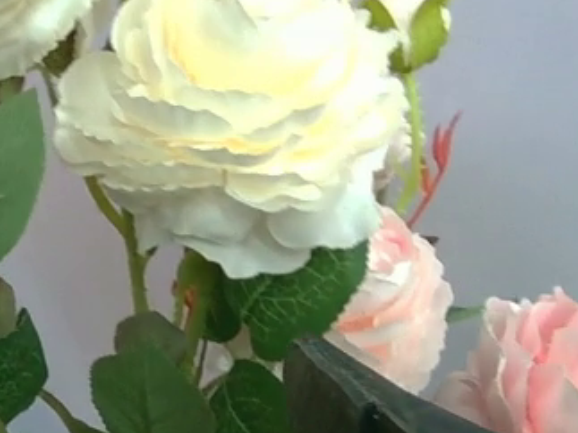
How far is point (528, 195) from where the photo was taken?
0.320 m

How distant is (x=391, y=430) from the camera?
0.306 ft

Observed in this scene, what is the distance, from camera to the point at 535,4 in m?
0.309

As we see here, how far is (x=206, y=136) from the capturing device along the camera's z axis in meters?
0.147

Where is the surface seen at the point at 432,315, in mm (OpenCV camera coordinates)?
(38, 28, 225)

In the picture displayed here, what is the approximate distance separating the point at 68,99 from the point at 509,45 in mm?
207

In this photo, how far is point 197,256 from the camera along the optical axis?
182 millimetres

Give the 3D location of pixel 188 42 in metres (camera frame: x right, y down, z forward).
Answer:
(-0.020, -0.033, 0.148)

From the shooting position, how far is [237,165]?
14.9cm

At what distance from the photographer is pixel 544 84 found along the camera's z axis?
311 mm

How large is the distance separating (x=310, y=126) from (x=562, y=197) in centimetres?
18.6

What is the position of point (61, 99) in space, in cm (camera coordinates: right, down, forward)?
(-4.8, -2.5, 15.8)

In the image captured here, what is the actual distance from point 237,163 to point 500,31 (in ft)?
0.652

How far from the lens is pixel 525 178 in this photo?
1.048 feet

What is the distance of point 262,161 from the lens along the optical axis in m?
0.149

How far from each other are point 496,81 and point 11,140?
24.1 centimetres
